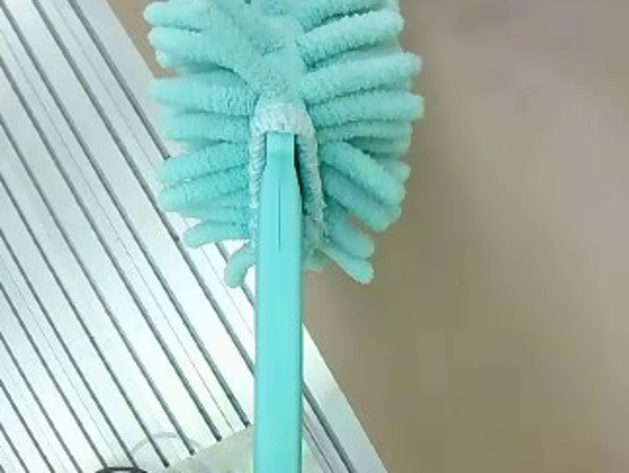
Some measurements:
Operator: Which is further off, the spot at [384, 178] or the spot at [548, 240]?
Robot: That would be the spot at [548, 240].
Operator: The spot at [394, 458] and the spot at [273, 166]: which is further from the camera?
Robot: The spot at [394, 458] is further.
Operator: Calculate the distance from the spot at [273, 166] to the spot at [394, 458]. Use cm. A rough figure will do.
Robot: Just about 29 centimetres.
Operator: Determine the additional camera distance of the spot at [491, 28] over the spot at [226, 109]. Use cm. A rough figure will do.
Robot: It's 19 centimetres deeper.
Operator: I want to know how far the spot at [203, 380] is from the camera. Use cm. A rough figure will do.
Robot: The spot at [203, 380] sits about 56 centimetres away.
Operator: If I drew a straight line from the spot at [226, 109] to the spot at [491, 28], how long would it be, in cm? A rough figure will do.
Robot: Roughly 24 centimetres in a straight line.
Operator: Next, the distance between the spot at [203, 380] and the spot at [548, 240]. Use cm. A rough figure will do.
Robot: Straight line: 32 centimetres.
